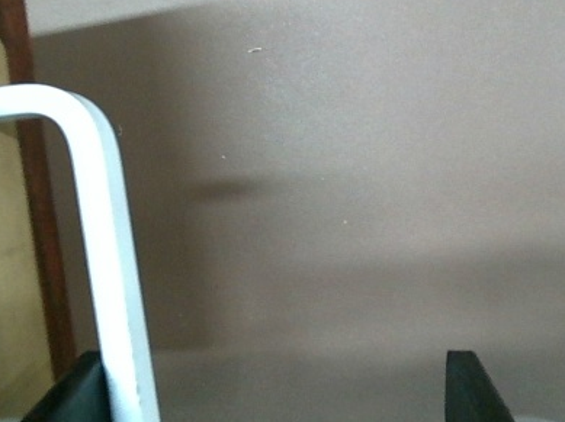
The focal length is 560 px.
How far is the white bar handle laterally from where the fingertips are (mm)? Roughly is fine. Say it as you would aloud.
left by forty-nine millimetres
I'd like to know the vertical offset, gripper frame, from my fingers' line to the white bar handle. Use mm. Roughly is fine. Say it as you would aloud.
up by seventy-two millimetres
